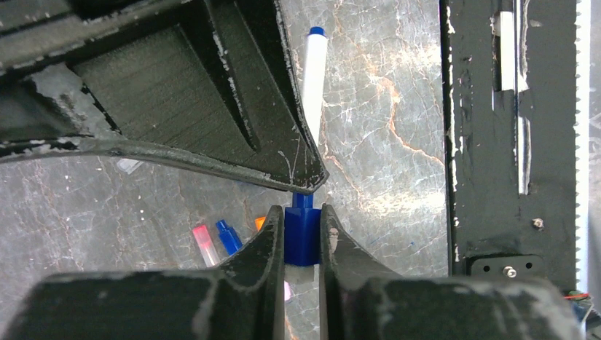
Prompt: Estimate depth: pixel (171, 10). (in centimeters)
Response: Roughly 7.1 cm from the viewpoint.

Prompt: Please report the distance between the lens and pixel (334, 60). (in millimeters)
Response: Close to 286 mm.

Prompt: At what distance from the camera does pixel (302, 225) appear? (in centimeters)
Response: The camera is 12.8 cm from pixel (302, 225).

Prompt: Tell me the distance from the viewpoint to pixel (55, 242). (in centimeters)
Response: About 30.6 cm from the camera.

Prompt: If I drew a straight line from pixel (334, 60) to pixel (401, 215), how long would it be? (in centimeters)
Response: Roughly 15.7 cm in a straight line.

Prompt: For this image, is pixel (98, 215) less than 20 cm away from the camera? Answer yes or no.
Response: No.

